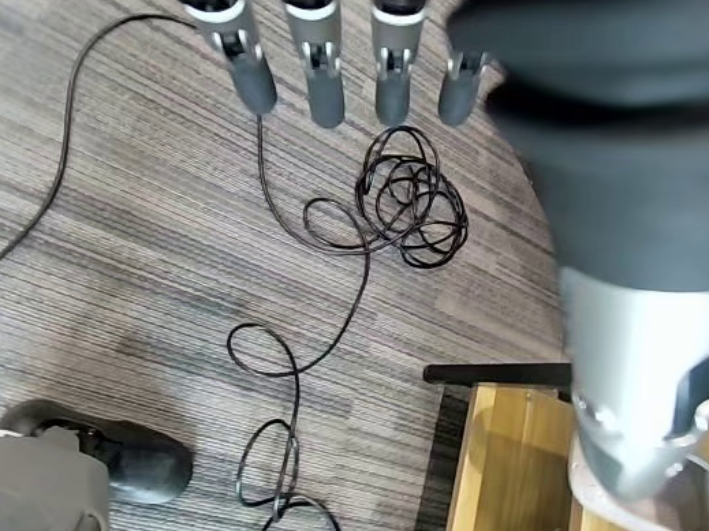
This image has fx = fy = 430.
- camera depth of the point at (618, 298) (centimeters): 8
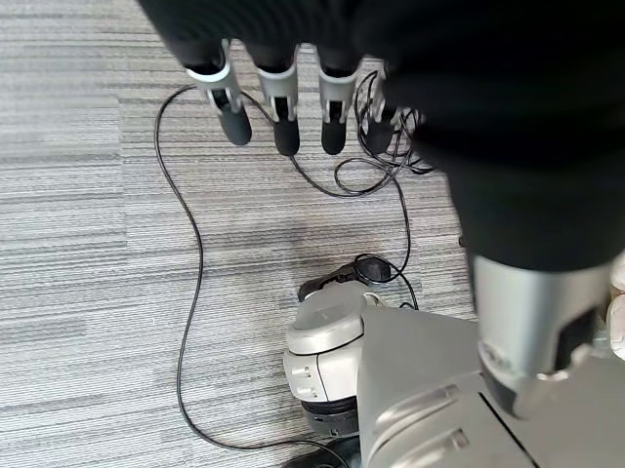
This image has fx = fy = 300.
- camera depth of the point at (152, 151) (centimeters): 64
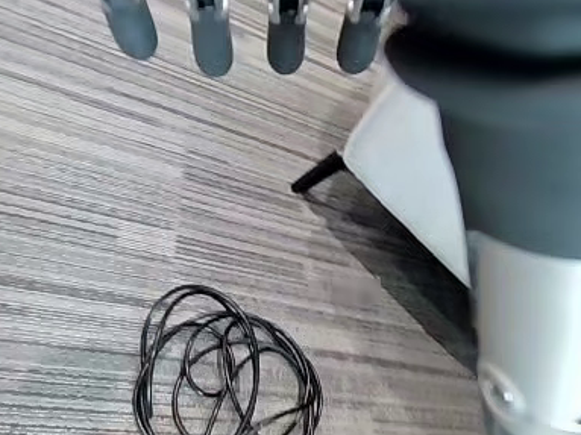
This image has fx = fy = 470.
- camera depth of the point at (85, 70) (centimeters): 68
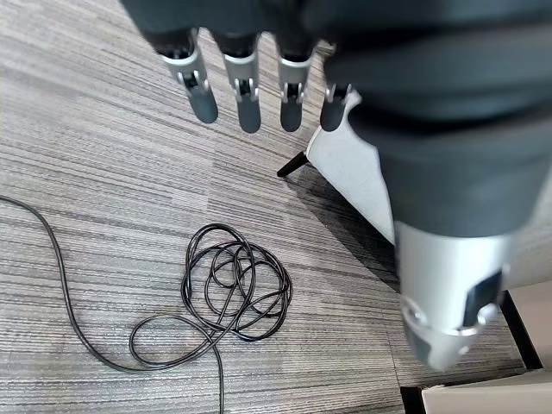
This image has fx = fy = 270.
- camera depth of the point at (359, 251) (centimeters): 79
